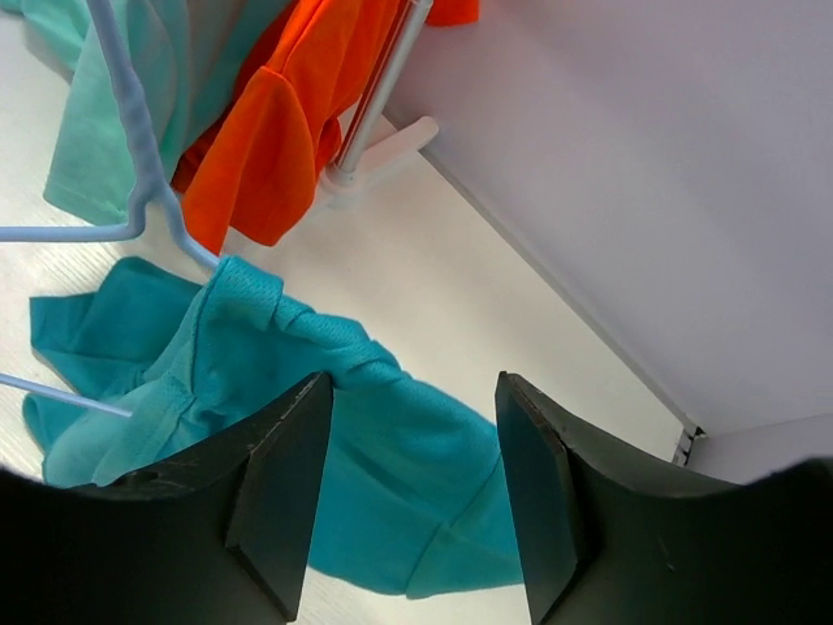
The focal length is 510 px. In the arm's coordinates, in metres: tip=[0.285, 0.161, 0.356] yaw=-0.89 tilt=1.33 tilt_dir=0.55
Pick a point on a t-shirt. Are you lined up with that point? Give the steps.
T-shirt: at (392, 469)
Going straight down, the gripper lands at: (399, 390)
Error right in the image ≈ 0.012 m
Error up in the image ≈ -0.019 m
Image right, in the arm's axes = (cos(yaw), sin(yaw)) = (cos(-0.89), sin(-0.89)) = (0.629, -0.777)
Image up, in the arm's axes = (-sin(yaw), cos(yaw)) = (0.777, 0.629)
Move = error right × image right + error up × image up = 0.012 × (0.629, -0.777) + (-0.019) × (0.777, 0.629) = (-0.007, -0.021) m
Target = tip + move = (0.285, 0.161) + (-0.007, -0.021) = (0.278, 0.140) m
Distance to move = √((-0.007)² + (-0.021)²) = 0.022 m
Lined up (within 0.02 m)? 0.022 ≥ 0.02, so no
